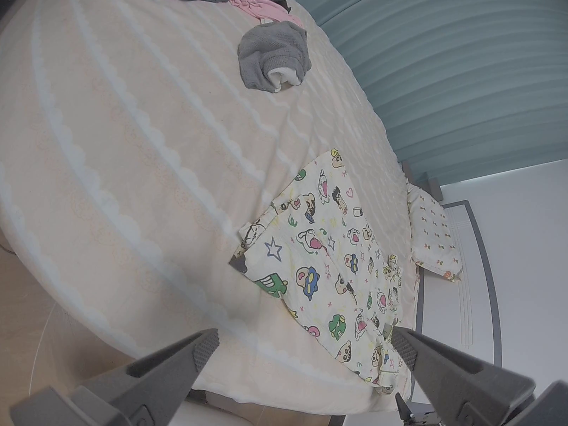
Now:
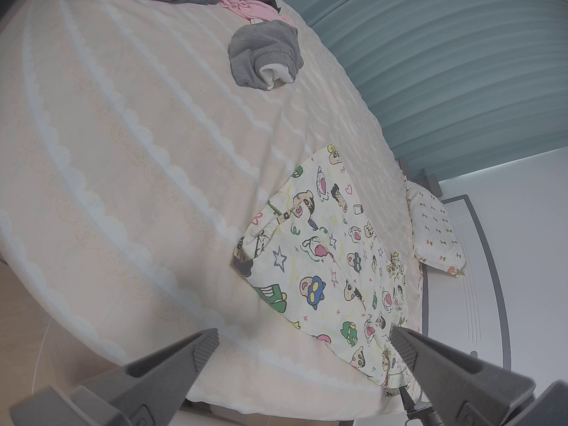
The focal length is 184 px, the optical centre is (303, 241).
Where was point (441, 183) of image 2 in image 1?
[442, 187]
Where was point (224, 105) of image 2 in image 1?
[233, 108]
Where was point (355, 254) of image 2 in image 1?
[352, 256]
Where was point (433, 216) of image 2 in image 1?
[433, 220]
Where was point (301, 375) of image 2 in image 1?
[296, 368]
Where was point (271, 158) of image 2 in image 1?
[276, 161]
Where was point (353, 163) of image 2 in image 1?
[355, 166]
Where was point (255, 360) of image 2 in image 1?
[254, 351]
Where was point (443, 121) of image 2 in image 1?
[448, 126]
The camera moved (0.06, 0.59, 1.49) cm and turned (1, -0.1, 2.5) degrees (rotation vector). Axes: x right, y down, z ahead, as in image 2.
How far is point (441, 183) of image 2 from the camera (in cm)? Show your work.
Same point in image 1: (442, 187)
Lens distortion: too large to triangulate
Depth by eye ≈ 142.5 cm
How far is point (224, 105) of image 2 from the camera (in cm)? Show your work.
Same point in image 1: (233, 108)
Lens distortion: too large to triangulate
Depth by eye ≈ 20.6 cm
